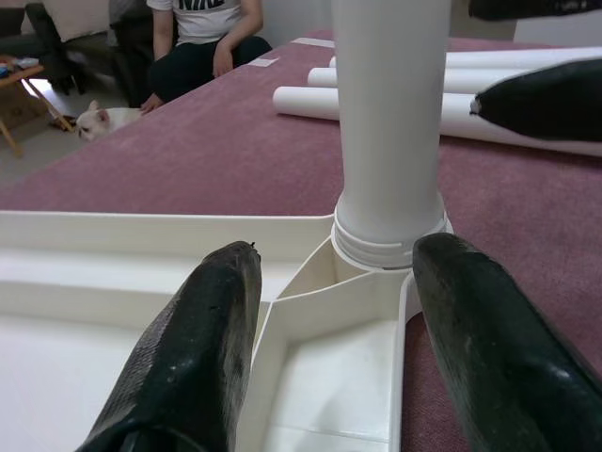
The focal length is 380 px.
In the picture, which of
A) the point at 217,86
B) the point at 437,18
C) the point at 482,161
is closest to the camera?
the point at 437,18

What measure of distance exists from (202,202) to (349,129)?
0.593ft

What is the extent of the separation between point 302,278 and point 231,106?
32.5cm

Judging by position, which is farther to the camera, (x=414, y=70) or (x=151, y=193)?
(x=151, y=193)

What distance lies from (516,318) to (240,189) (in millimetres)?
264

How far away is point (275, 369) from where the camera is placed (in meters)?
0.166

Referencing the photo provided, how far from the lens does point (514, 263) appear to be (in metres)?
0.208

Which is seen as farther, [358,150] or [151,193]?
[151,193]

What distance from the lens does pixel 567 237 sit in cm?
21.5

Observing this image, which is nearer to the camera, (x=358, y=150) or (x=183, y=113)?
(x=358, y=150)

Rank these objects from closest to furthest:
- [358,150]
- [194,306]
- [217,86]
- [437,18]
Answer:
[194,306]
[437,18]
[358,150]
[217,86]

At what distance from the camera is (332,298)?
6.68 inches

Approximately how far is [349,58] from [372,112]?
2.0 centimetres

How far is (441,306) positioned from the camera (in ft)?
0.262

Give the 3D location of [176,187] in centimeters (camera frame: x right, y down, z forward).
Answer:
(-10.9, -3.3, 32.2)

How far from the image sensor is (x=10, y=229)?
0.904 feet

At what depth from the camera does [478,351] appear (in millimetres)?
64

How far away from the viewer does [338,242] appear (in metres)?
0.184

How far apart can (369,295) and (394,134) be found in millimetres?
73

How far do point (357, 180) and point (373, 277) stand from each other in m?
0.044

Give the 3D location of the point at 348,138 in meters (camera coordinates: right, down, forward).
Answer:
(0.017, -0.035, 0.151)

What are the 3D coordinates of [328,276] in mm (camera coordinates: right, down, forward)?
(12, 25, 195)

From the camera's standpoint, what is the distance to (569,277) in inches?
7.67
